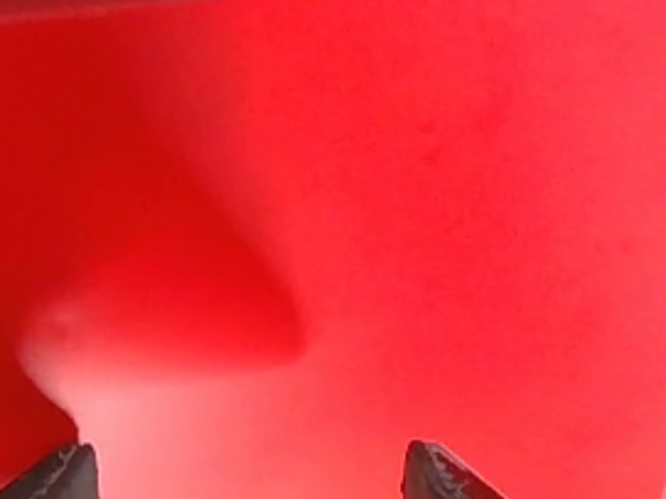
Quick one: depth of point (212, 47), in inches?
Roughly 5.4 inches.
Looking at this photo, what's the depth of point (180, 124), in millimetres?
Roughly 138 millimetres.
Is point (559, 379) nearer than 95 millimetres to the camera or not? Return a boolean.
False
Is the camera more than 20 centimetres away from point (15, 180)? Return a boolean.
False
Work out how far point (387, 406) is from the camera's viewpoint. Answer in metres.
Roughly 0.177 metres.
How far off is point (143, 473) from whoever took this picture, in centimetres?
Roughly 15.4 centimetres.
